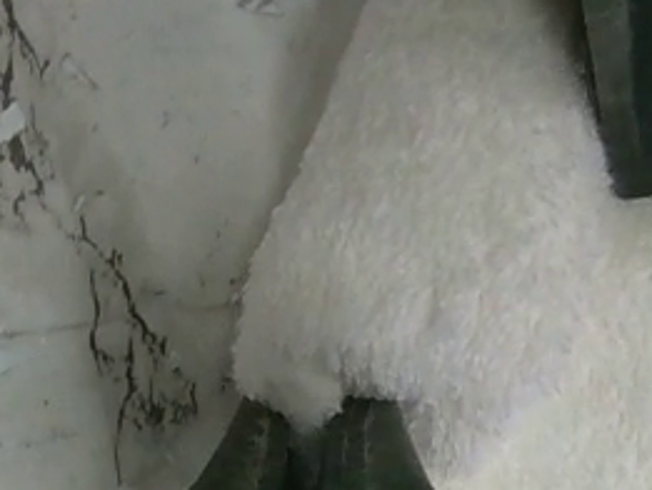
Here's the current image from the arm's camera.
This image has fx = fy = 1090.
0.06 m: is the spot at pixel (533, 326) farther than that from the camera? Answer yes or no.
yes

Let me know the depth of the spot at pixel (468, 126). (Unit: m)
Looks like 0.14 m.

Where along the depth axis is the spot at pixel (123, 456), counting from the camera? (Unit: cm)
Close to 15 cm.

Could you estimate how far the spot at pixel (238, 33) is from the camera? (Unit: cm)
Maybe 14 cm.

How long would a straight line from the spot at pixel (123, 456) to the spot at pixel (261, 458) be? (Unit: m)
Looks like 0.05 m.

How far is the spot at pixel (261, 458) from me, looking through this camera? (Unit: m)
0.11 m.

